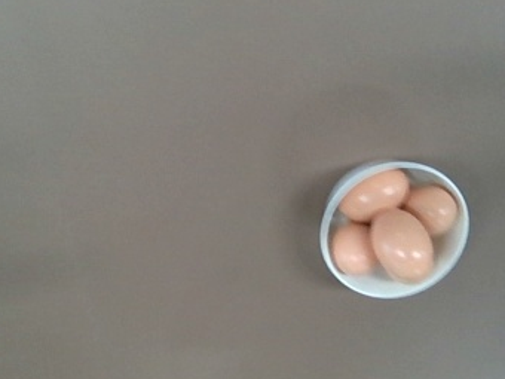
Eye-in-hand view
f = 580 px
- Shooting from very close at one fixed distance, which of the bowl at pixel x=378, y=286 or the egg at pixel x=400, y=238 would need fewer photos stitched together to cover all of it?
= the egg
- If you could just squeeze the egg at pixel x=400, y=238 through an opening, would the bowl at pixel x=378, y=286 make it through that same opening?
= no
